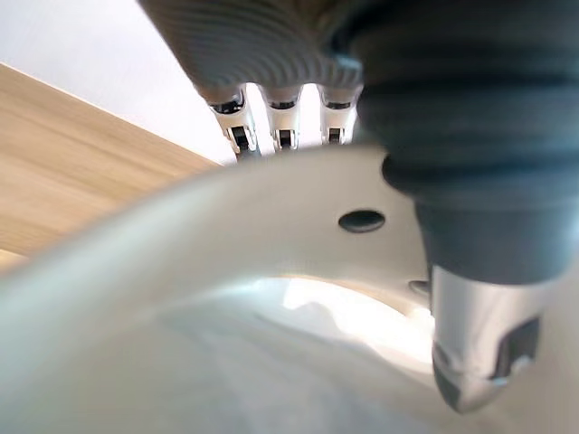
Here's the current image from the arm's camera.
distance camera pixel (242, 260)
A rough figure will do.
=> 11 cm
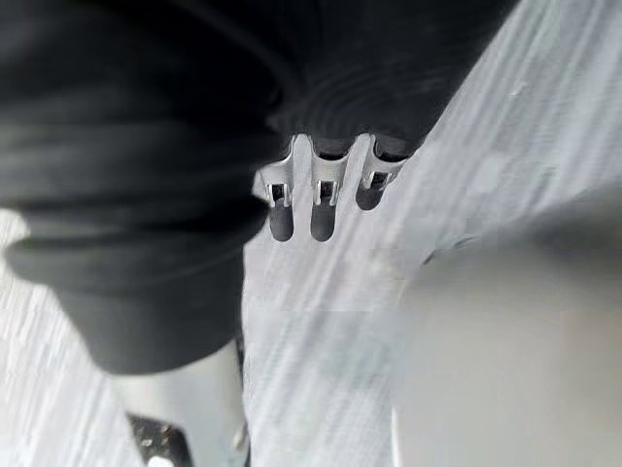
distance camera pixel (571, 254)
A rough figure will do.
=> 19 cm
